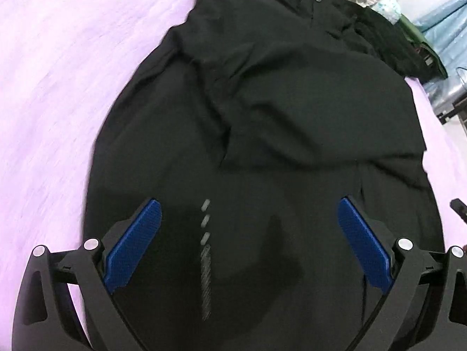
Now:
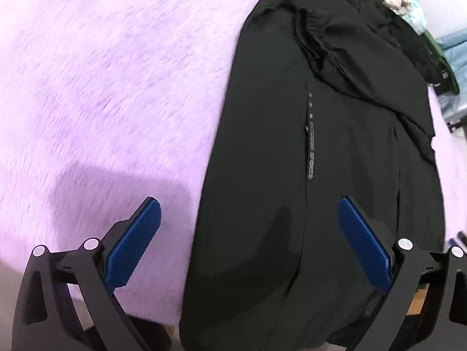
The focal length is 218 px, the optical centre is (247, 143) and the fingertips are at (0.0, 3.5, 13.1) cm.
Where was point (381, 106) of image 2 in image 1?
[338, 166]
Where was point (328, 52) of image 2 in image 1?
[240, 118]
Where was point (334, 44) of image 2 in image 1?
[254, 98]
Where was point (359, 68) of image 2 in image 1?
[294, 125]
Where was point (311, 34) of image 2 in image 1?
[211, 98]
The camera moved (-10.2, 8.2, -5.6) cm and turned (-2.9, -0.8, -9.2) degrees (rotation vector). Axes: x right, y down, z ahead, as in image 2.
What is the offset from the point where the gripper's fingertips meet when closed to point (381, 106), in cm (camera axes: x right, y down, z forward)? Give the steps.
Match in image 1: (338, 166)
Lens distortion: too large to triangulate
Depth ~ 27.6 cm
Right of the camera ~ 19.9 cm
Down from the camera ~ -5.5 cm
Offset = (right, down, depth) - fingertips = (19.9, -5.5, 27.6) - (0.0, 3.5, 13.1) = (19.9, -9.0, 14.5) cm
Is that point where the fingertips would close? no
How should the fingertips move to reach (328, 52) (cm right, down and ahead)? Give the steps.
Match in image 1: (240, 118)
Lens distortion: too large to triangulate
Depth ~ 24.2 cm
Right of the camera ~ 10.2 cm
Down from the camera ~ -11.3 cm
Offset = (right, down, depth) - fingertips = (10.2, -11.3, 24.2) - (0.0, 3.5, 13.1) = (10.2, -14.8, 11.1) cm
Is that point where the fingertips would close? no
